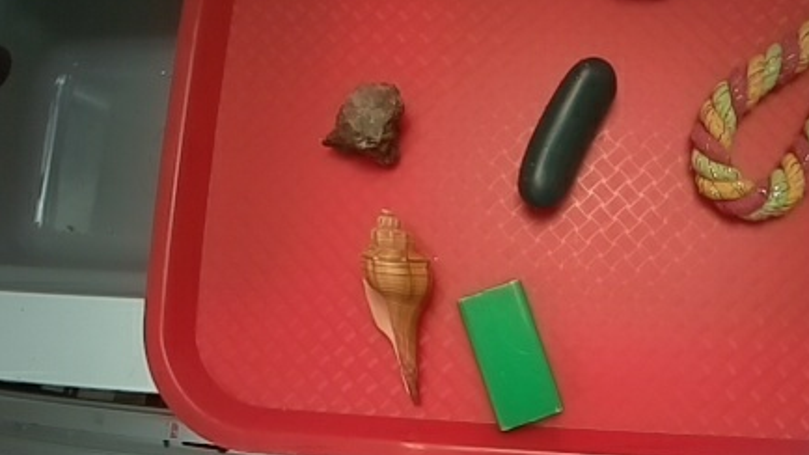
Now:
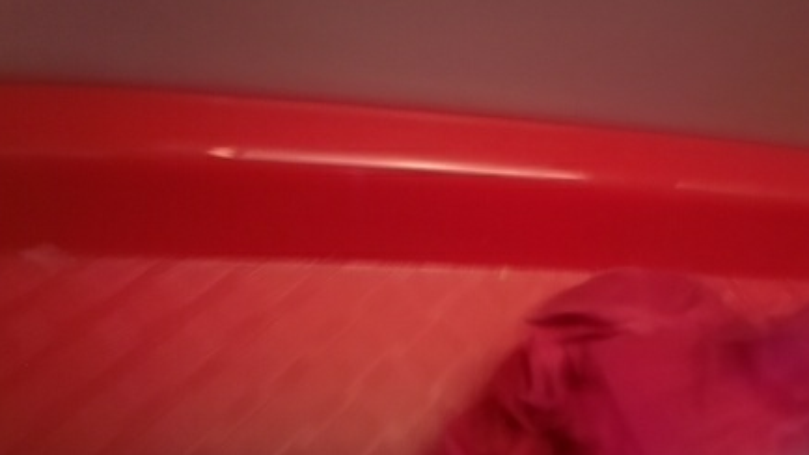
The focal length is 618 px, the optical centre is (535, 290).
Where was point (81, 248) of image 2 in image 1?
out of view
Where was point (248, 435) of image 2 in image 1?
out of view
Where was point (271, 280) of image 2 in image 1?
out of view
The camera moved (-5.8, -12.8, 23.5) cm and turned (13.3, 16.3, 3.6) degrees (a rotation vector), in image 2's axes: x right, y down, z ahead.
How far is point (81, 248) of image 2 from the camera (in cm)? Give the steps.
Same point in image 1: out of view, so can't triangulate
Estimated depth ≈ 9.4 cm
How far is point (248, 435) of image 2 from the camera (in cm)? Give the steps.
Same point in image 1: out of view, so can't triangulate
Estimated depth ≈ 9.2 cm
